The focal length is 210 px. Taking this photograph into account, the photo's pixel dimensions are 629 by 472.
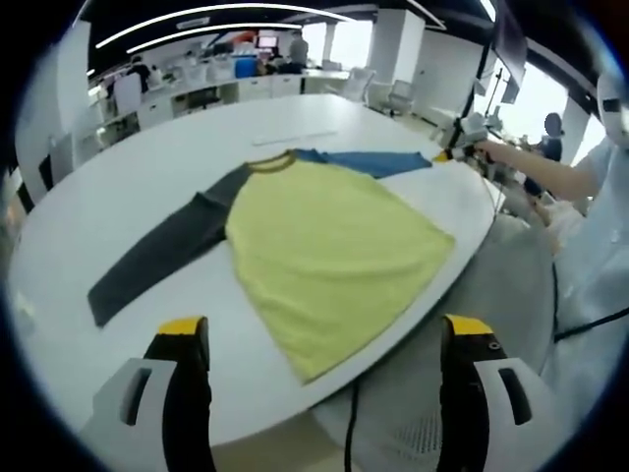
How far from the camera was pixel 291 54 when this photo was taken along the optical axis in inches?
133.37

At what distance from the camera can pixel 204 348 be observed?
0.264 ft

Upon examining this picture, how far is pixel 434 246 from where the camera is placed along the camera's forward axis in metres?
0.354

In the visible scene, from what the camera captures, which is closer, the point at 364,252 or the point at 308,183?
the point at 364,252

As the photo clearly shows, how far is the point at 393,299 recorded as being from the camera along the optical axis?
27.6 centimetres

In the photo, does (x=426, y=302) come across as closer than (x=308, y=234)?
Yes

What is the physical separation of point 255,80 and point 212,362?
2553 mm

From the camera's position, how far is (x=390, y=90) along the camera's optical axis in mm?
3018

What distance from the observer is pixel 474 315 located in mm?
261

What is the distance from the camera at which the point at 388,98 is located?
9.937 feet

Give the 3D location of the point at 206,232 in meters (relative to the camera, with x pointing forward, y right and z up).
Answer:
(0.313, -0.195, -0.002)

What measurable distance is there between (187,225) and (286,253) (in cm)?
19.3

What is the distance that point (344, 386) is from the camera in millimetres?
192

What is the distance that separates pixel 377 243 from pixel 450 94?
197.95 inches

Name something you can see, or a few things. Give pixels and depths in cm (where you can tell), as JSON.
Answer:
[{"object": "blue sleeve", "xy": [378, 162], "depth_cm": 54.7}, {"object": "white table", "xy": [88, 187]}, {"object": "dark grey sleeve", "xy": [157, 261], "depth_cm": 26.0}]

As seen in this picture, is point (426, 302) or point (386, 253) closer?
point (426, 302)

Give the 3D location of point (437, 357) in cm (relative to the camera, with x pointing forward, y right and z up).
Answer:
(21.7, 15.9, -17.5)

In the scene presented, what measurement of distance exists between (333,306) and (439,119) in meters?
5.187
